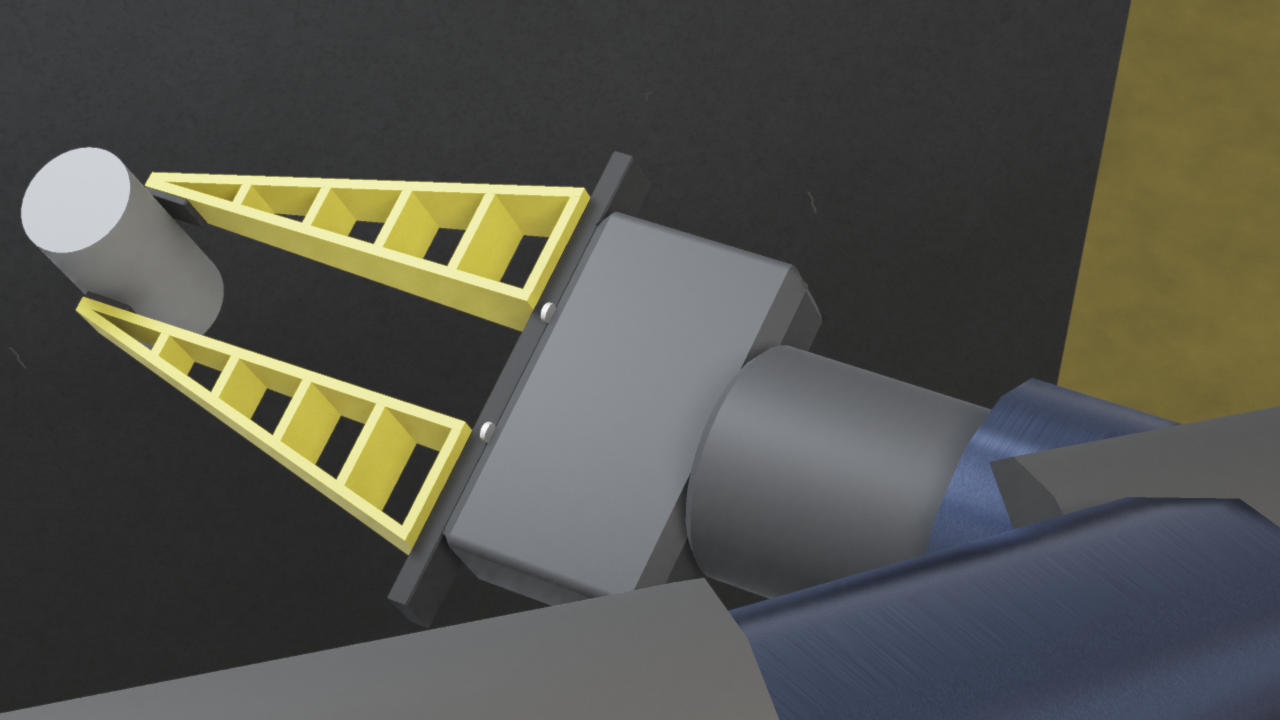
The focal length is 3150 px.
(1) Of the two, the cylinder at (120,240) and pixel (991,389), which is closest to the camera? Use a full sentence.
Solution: Weighing the cylinder at (120,240) against pixel (991,389) for camera distance, the nearer is the cylinder at (120,240).
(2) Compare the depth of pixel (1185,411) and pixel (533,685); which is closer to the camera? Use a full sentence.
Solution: Between pixel (1185,411) and pixel (533,685), the one closer to the camera is pixel (533,685).
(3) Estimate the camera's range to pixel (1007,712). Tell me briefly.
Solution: Pixel (1007,712) sits 55.3 cm from the camera.
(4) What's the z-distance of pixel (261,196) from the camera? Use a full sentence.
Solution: Seen from the camera, pixel (261,196) lies at a depth of 82.8 cm.
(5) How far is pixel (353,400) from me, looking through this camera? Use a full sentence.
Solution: In this image, the depth of pixel (353,400) is roughly 78.6 cm.
